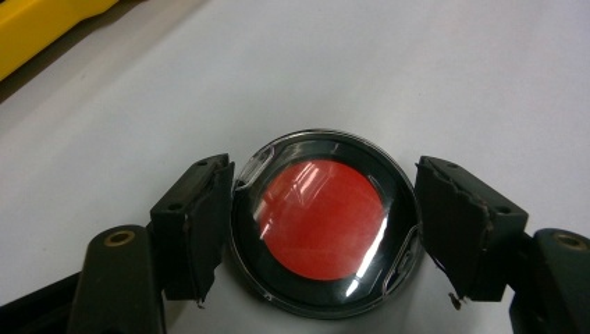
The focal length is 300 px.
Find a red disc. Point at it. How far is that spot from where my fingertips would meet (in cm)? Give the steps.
Where the fingertips would meet: pixel (320, 187), depth: about 11.4 cm
Red disc: pixel (320, 212), depth: about 8.8 cm
Forward = object depth - fingertip depth = 8.8 - 11.4 = -2.6 cm
Right of the fingertips: about -0.2 cm
Down from the fingertips: about 0.6 cm
Straight-line distance = sqrt(forward^2 + right^2 + down^2) = sqrt((-2.6)^2 + (-0.2)^2 + 0.6^2) = 2.7 cm
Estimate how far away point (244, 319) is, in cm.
9.0
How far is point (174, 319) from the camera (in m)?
0.090
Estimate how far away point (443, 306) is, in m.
0.093
